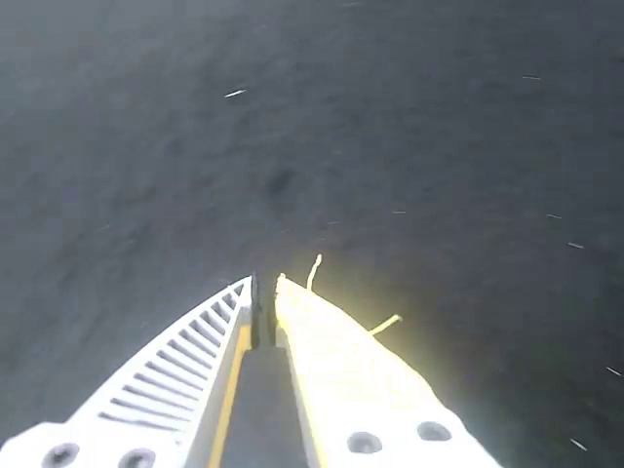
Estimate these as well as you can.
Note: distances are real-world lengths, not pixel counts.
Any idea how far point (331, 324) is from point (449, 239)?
approx 13.0 cm
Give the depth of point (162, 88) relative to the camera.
Roughly 28.4 cm.
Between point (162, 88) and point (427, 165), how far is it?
approx 17.2 cm
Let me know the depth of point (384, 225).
The depth is 22.6 cm.
